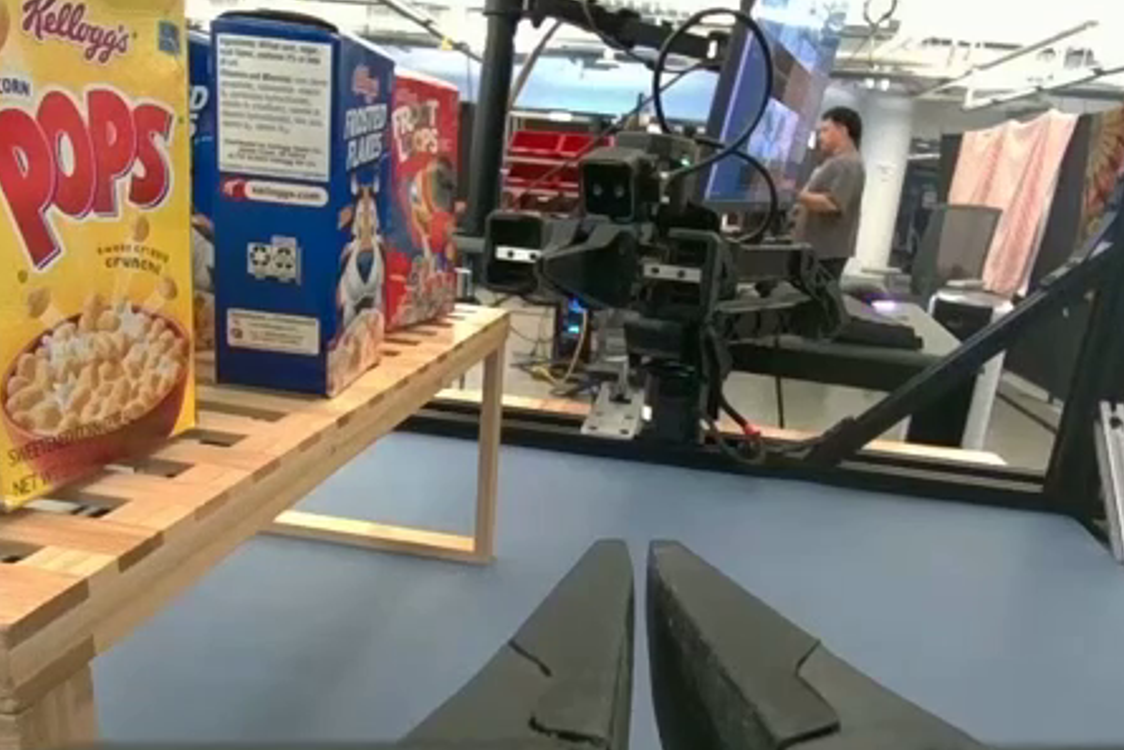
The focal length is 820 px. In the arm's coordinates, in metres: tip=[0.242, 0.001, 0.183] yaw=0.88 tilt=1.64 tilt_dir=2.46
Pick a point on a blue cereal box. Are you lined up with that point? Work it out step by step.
Blue cereal box: at (301, 79)
Where the gripper would land if lowered vertically: below the picture
Gap right in the picture ≈ -0.100 m
Gap up in the picture ≈ 0.173 m
Picture right, in the arm's axes = (cos(yaw), sin(yaw)) = (cos(0.88), sin(0.88)) = (0.637, 0.771)
Picture up, in the arm's axes = (-sin(yaw), cos(yaw)) = (-0.771, 0.637)
Move = gap right · picture right + gap up · picture up = -0.100 · (0.637, 0.771) + 0.173 · (-0.771, 0.637) = (-0.197, 0.033) m
Target = tip + move = (0.242, 0.001) + (-0.197, 0.033) = (0.045, 0.034) m
Distance to move = √((-0.197)² + 0.033²) = 0.200 m
Lined up (within 0.02 m)? 0.200 ≥ 0.02, so no
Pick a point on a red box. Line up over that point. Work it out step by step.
Red box: at (420, 251)
Where the gripper would land if lowered vertically: below the picture
Gap right in the picture ≈ -0.081 m
Gap up in the picture ≈ 0.295 m
Picture right, in the arm's axes = (cos(yaw), sin(yaw)) = (cos(0.88), sin(0.88)) = (0.637, 0.771)
Picture up, in the arm's axes = (-sin(yaw), cos(yaw)) = (-0.771, 0.637)
Move = gap right · picture right + gap up · picture up = -0.081 · (0.637, 0.771) + 0.295 · (-0.771, 0.637) = (-0.279, 0.125) m
Target = tip + move = (0.242, 0.001) + (-0.279, 0.125) = (-0.037, 0.126) m
Distance to move = √((-0.279)² + 0.125²) = 0.306 m
Lined up before the move (within 0.02 m)? 0.306 ≥ 0.02, so no
